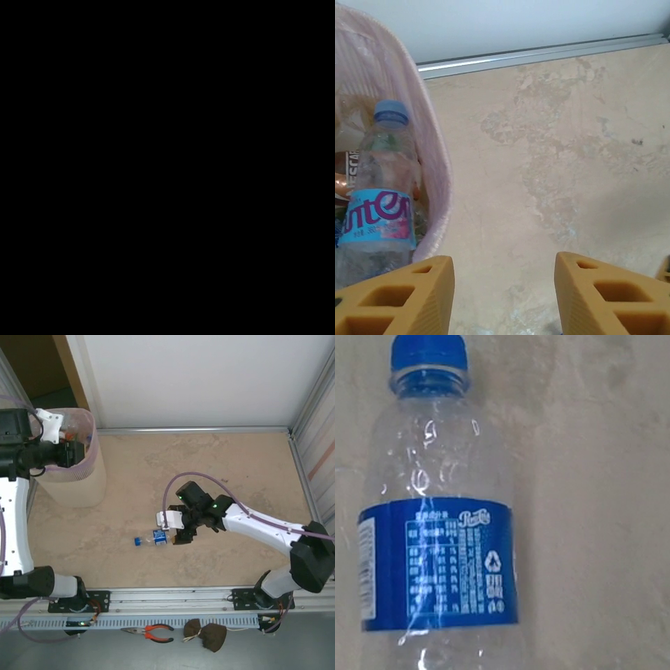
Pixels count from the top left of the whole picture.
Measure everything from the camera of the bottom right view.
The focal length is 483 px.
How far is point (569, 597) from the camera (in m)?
0.219
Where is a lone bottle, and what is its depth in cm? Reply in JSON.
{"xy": [436, 582], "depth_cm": 15.0}
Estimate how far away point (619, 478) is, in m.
0.231
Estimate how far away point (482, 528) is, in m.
0.157
